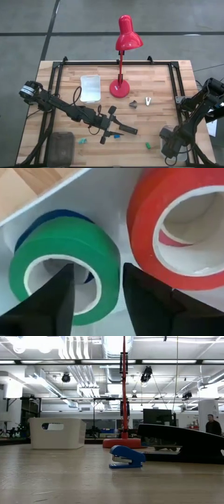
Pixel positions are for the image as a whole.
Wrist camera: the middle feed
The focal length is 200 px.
- the red tape at pixel x=200, y=213 distance along gripper axis: 3.1 cm
- lateral and vertical TCP move to the red tape at pixel x=200, y=213: 6.4 cm to the right, 2.6 cm up
- in-plane offset from the gripper's centerline to the green tape at pixel x=65, y=238: 1.9 cm to the left, 2.2 cm up
